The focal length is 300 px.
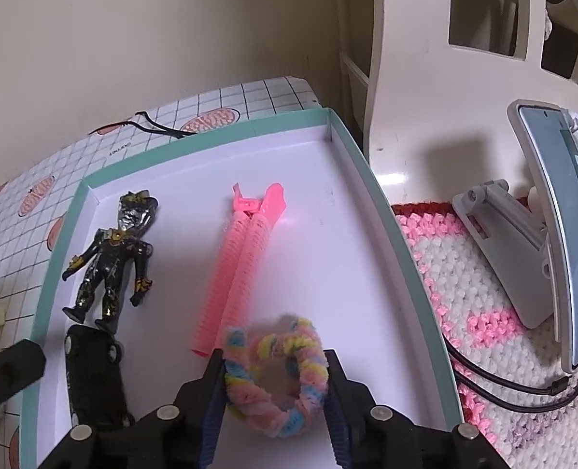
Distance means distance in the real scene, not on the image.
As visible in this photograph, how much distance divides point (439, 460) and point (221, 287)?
4.87 inches

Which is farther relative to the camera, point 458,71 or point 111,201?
point 111,201

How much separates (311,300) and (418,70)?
159 millimetres

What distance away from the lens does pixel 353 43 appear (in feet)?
1.24

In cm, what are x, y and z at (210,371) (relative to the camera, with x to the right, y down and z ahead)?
(-2.8, 4.8, 9.5)

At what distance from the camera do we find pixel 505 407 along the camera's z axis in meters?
0.11

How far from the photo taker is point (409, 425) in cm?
6.8

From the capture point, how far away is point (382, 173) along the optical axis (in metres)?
0.21

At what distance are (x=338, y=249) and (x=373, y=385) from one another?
81 mm

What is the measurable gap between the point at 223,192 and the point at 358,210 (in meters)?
0.10

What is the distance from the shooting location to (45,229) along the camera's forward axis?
24.4 centimetres

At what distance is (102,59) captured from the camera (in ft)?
1.12

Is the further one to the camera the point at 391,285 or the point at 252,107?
the point at 252,107

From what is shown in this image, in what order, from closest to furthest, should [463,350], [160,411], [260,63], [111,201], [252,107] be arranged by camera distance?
[160,411] → [463,350] → [111,201] → [252,107] → [260,63]

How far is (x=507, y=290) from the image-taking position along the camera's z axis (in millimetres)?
159

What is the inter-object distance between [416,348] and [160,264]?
0.16 meters

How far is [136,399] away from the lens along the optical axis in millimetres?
130

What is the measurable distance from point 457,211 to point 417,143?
5.9 cm

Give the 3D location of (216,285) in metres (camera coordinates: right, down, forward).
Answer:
(-0.037, 0.026, 0.146)

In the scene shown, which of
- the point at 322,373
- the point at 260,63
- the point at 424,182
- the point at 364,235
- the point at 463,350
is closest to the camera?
the point at 322,373

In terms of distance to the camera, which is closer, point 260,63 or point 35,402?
point 35,402

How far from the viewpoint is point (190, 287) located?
0.17 meters

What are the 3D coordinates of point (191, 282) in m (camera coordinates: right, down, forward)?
(-0.059, 0.029, 0.174)
